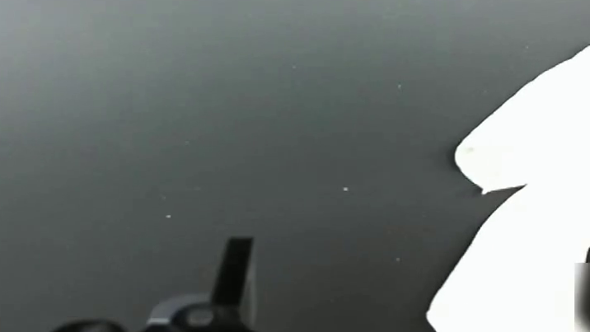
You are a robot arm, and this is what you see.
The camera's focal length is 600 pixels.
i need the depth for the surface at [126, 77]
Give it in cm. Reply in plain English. From where the picture was taken, the surface at [126, 77] is about 40.5 cm away.
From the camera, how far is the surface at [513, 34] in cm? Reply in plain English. From the lens, the surface at [513, 34] is about 38.0 cm away.
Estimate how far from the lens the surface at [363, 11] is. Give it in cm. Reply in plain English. The estimated depth of the surface at [363, 11] from the camera is 38.7 cm.
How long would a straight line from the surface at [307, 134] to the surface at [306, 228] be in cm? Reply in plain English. The distance from the surface at [307, 134] to the surface at [306, 228] is 6.4 cm.
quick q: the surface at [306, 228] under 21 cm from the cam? No.
